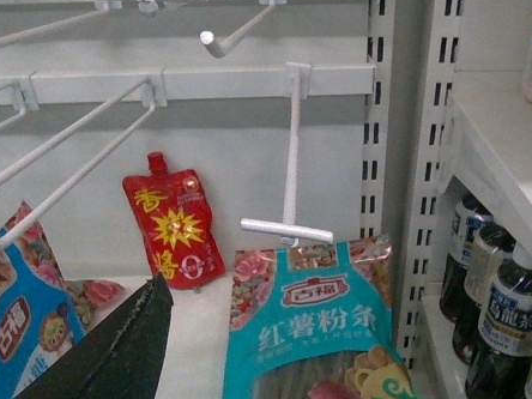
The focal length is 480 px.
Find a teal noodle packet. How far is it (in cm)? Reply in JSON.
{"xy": [320, 393], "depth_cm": 41.9}
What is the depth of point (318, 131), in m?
0.552
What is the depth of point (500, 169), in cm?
38.1
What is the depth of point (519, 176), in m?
0.360
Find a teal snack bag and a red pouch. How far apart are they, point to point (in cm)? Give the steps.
Teal snack bag: pixel (4, 319), depth ≈ 32.7 cm
Red pouch: pixel (169, 203), depth ≈ 56.7 cm
Gap in the image plane ≈ 8.2 cm
Depth gap = 56.7 − 32.7 = 24.0 cm
Straight-line distance = √(gap in the image plane² + depth gap²) = √(8.2² + 24.0²) = 25.4 cm
